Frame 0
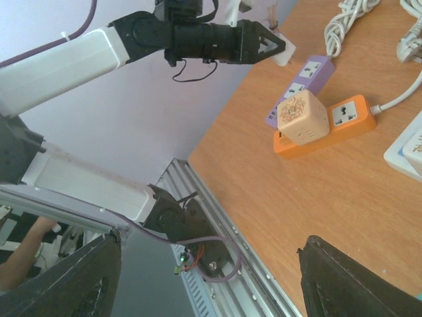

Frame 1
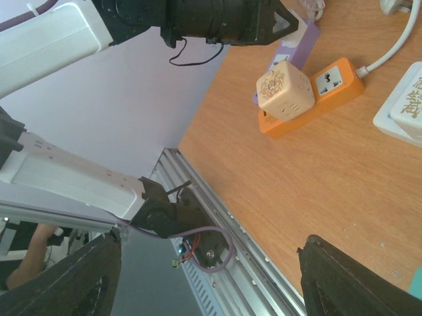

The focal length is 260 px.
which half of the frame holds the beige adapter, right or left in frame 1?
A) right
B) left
A) right

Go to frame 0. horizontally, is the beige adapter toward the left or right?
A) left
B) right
B) right

